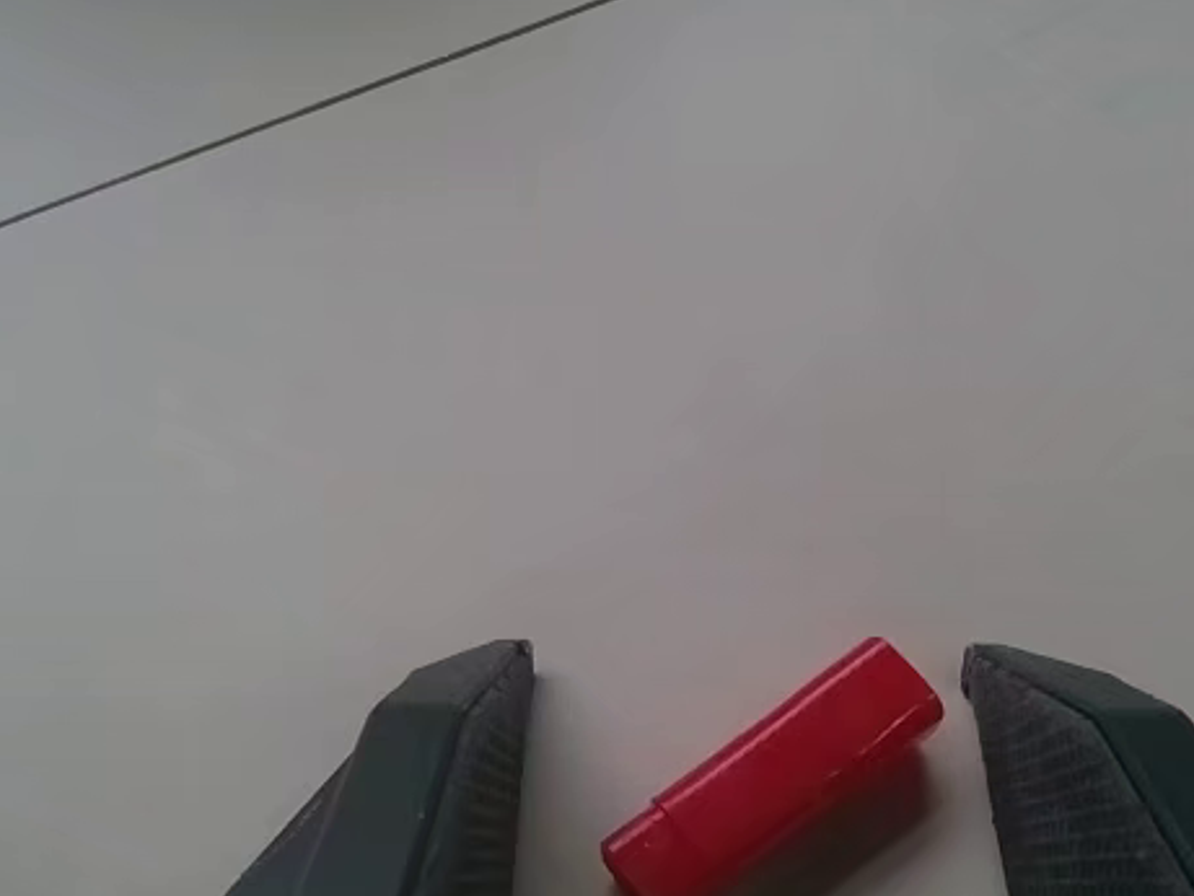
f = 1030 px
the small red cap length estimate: 3.2 centimeters
